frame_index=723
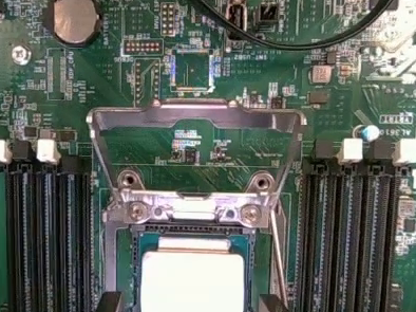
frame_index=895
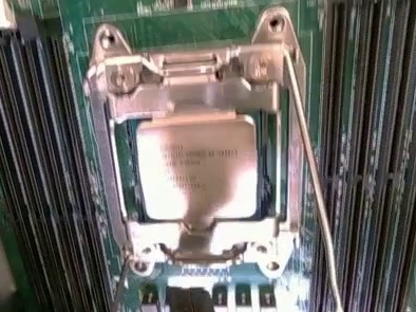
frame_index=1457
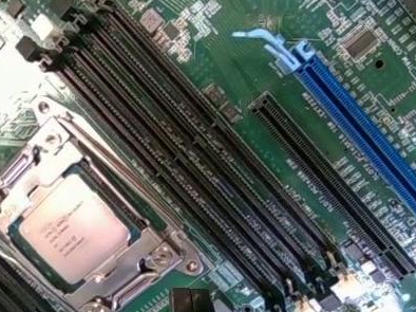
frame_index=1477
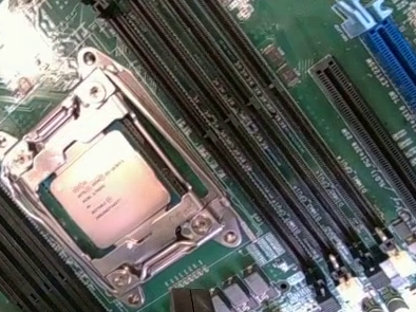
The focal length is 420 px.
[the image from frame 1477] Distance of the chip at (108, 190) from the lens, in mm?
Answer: 174 millimeters
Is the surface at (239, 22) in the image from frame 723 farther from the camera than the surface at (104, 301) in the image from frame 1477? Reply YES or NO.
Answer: NO
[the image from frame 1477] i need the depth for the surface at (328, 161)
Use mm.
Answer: 170 millimeters
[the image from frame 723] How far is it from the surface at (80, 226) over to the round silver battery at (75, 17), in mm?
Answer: 88 millimeters
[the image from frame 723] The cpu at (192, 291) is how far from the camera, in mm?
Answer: 170 millimeters
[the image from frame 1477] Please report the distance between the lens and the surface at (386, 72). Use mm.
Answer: 162 millimeters
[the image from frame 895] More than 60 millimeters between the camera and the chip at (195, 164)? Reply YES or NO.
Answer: YES
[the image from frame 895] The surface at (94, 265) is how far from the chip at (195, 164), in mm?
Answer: 70 millimeters
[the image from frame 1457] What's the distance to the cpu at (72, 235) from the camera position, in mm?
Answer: 179 millimeters
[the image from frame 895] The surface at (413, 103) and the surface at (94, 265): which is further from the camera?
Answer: the surface at (94, 265)
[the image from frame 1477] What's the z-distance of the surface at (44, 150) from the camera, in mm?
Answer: 175 millimeters
